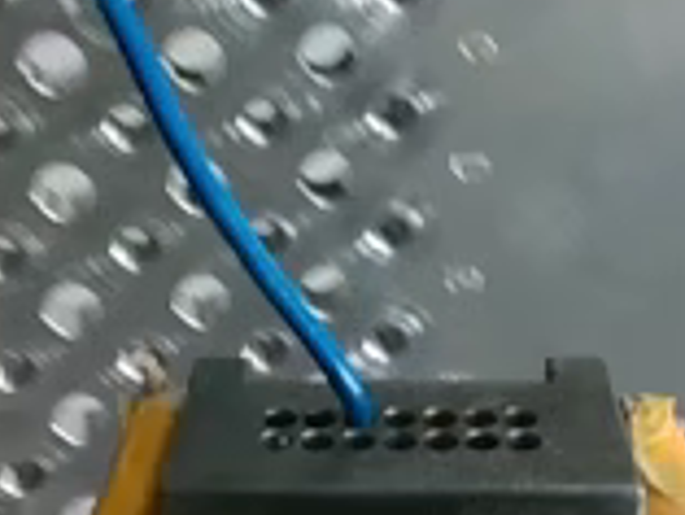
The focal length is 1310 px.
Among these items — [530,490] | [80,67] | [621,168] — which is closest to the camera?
[530,490]

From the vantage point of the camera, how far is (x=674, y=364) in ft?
0.753

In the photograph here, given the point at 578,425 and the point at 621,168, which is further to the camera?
the point at 621,168

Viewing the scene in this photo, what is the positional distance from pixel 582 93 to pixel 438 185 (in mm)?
27

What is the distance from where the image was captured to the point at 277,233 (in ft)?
0.683

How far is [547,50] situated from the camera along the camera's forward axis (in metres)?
0.201

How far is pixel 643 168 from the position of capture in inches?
8.36

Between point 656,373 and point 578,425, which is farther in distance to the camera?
point 656,373

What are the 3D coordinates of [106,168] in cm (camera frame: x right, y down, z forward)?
(-3.5, -1.3, 19.7)

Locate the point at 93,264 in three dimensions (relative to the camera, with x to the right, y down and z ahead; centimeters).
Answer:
(-3.8, 0.1, 20.3)

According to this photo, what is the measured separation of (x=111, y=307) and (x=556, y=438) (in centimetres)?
10.8

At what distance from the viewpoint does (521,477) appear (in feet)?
0.359

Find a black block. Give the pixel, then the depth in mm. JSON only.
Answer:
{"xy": [407, 469], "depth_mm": 111}

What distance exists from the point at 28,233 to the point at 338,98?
0.051m

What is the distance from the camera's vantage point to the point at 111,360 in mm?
210

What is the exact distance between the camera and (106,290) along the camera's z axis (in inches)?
8.08

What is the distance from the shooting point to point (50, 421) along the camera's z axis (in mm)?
213
